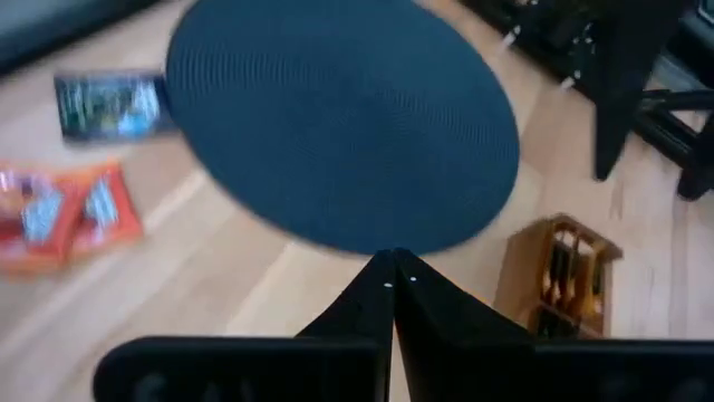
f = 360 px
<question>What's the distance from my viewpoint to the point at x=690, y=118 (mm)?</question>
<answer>546 mm</answer>
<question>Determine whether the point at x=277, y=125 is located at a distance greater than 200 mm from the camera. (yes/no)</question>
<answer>yes</answer>
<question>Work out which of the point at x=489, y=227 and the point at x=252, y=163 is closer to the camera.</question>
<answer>the point at x=252, y=163</answer>
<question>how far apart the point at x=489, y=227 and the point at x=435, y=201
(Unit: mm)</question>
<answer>61 mm</answer>
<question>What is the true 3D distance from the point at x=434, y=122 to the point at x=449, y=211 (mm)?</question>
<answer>107 mm</answer>
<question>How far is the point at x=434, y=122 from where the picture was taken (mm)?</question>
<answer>393 mm</answer>
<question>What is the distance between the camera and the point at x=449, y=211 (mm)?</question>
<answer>347 mm</answer>
